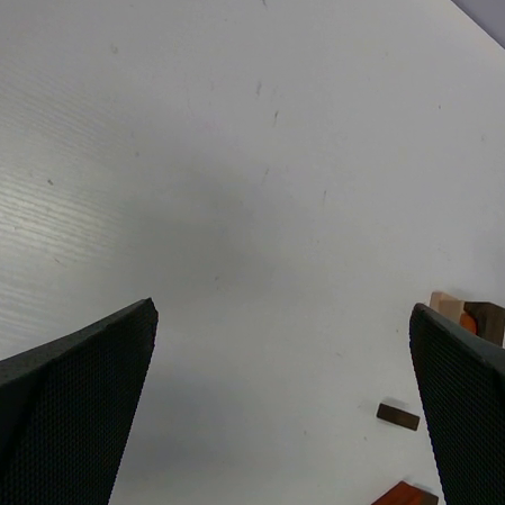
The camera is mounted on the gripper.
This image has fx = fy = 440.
Q: Estimate how far the tower seen at (468, 315) sits to the left or right of the gripper tips. Report lengths in mm. Positive means right.
A: 177
Q: What is the remaining forward travel for the fingers to reach the tower seen at (468, 315) in mm?
A: 159
